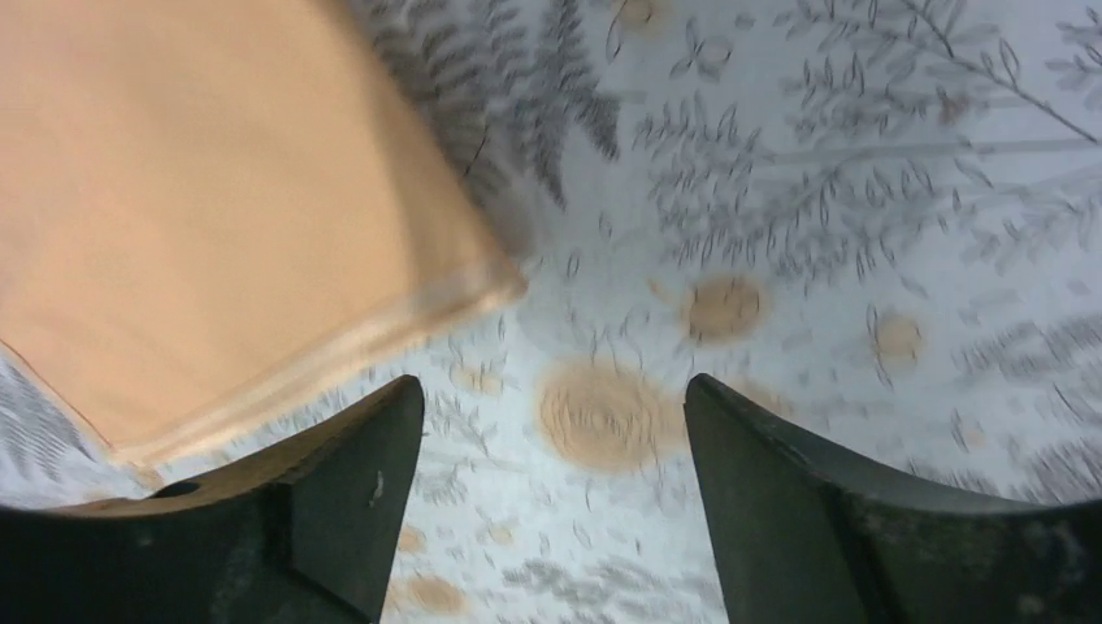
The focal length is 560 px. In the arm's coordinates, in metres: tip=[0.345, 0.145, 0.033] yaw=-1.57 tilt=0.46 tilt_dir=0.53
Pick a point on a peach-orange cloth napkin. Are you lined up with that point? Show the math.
Peach-orange cloth napkin: pixel (246, 239)
Going straight down, the gripper lands at: (575, 337)
Offset right in the image ≈ -0.111 m
Offset up in the image ≈ 0.023 m
Image right, in the arm's axes = (cos(yaw), sin(yaw)) = (cos(-1.57), sin(-1.57)) = (0.001, -1.000)
Image up, in the arm's axes = (-sin(yaw), cos(yaw)) = (1.000, 0.001)
Move = offset right * image right + offset up * image up = -0.111 * (0.001, -1.000) + 0.023 * (1.000, 0.001) = (0.023, 0.111) m
Goal = tip + move = (0.345, 0.145) + (0.023, 0.111) = (0.368, 0.256) m
Distance to move = sqrt(0.023^2 + 0.111^2) = 0.113 m
Lined up (within 0.02 m)? 0.113 >= 0.02, so no
